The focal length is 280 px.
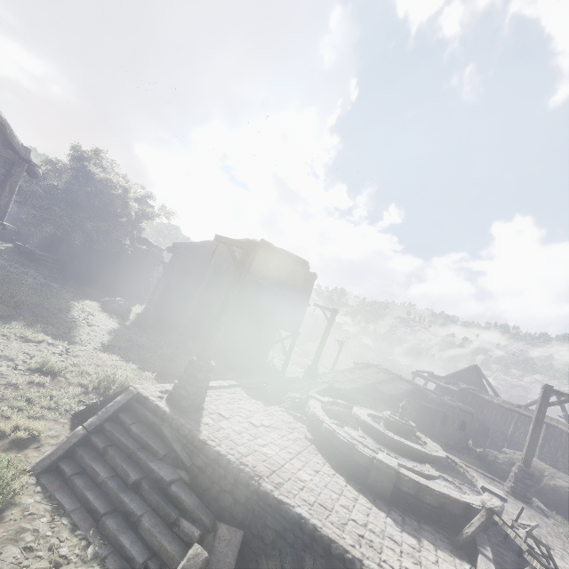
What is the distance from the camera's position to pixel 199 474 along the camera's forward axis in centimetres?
588

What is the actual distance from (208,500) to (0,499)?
3.40 m

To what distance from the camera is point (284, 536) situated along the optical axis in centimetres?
496

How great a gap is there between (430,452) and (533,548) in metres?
2.75

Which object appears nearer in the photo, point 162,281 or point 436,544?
point 436,544

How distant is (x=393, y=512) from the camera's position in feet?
21.4

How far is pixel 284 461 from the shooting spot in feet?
22.3

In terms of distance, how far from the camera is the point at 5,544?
4234 millimetres

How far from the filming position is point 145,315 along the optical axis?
2095cm

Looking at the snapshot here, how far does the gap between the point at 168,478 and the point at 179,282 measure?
19954 millimetres

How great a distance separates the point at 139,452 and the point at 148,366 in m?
8.53

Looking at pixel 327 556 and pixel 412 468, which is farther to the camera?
pixel 412 468

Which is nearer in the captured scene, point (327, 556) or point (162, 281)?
point (327, 556)

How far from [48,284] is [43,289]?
2137mm

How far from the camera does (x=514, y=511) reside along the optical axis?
9.85 metres

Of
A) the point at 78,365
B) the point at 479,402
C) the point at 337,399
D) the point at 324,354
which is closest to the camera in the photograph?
the point at 78,365

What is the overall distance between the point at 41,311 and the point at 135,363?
5532 mm

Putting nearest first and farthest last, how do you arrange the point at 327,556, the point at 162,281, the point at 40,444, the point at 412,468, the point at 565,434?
the point at 327,556 → the point at 40,444 → the point at 412,468 → the point at 162,281 → the point at 565,434

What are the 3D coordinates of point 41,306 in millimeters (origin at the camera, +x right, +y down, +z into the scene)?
(-12253, 1098, 14336)

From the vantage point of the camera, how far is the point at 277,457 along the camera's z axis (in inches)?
270

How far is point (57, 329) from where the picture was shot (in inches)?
533

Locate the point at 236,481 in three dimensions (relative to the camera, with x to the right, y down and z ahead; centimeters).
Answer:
(-94, 383, 554)

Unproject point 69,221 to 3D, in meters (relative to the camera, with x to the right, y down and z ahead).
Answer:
(-16.25, -4.74, 21.53)
